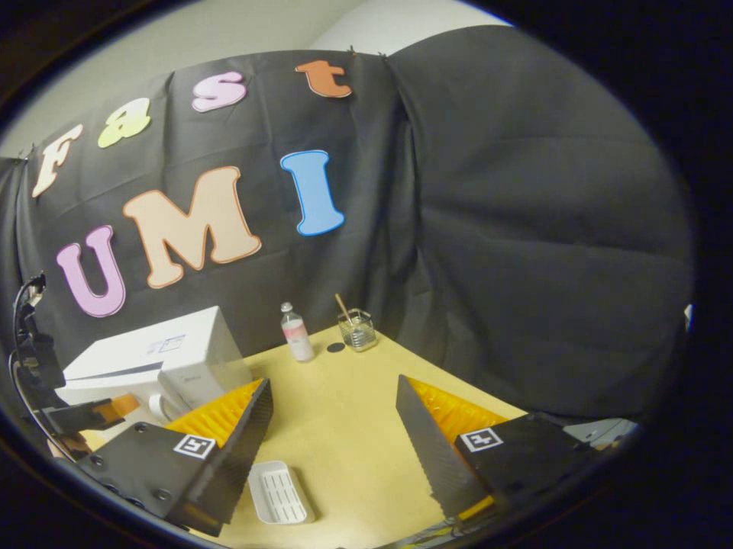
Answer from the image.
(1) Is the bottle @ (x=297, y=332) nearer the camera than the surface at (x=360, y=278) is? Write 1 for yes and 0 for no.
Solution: 1
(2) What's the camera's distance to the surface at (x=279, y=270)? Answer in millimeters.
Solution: about 708 mm
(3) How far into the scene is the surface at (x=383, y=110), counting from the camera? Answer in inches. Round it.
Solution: about 30 in
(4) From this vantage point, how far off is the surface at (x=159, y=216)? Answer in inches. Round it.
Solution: about 19 in
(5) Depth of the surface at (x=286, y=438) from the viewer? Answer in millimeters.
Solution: about 357 mm
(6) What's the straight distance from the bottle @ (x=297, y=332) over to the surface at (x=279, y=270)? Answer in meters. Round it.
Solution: about 0.22 m
